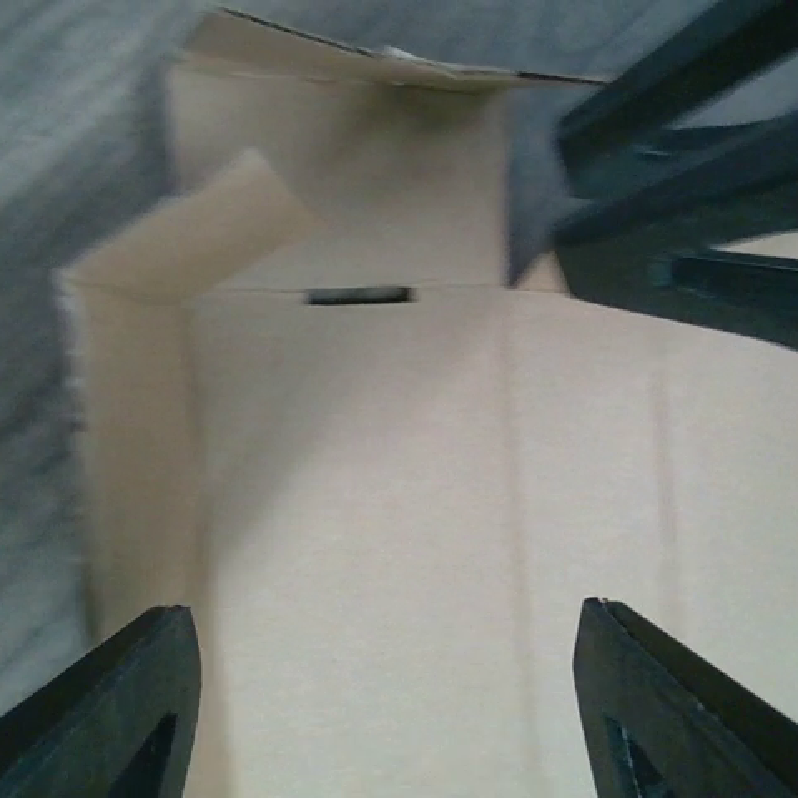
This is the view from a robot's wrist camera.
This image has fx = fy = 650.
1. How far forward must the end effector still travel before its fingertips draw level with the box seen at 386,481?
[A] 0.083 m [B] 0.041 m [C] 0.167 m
[A]
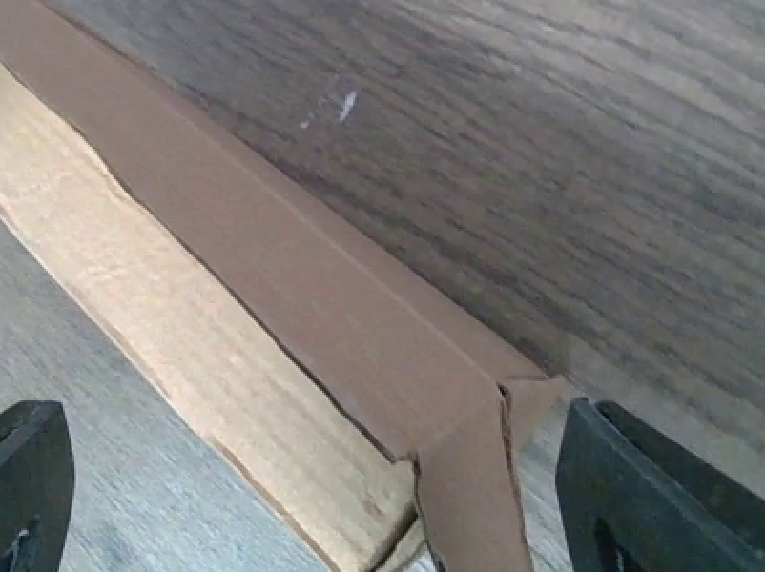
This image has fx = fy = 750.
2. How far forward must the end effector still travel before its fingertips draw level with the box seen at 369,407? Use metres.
0.008 m.
